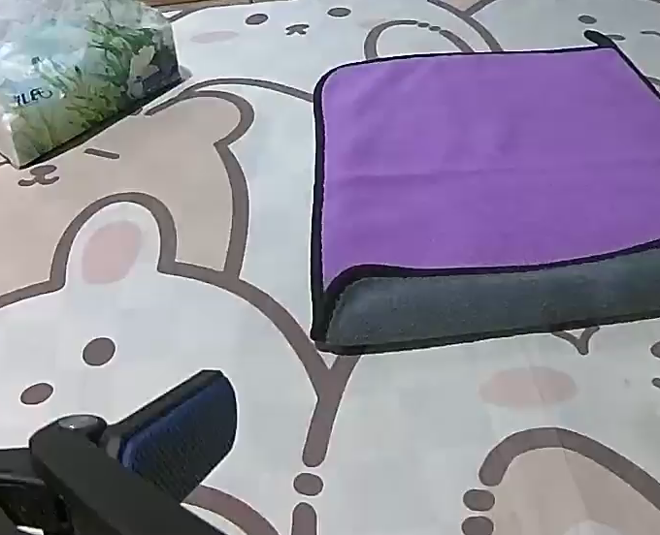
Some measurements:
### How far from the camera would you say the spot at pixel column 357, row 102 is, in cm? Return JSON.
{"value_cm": 58.3}

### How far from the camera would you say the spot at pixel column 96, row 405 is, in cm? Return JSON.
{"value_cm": 38.1}

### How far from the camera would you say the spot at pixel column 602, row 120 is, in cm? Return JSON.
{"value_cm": 54.1}

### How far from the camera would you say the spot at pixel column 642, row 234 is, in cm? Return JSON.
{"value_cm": 43.9}

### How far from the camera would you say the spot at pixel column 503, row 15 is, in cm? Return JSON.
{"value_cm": 70.8}

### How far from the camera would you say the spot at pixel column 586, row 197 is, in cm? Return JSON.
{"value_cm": 47.1}

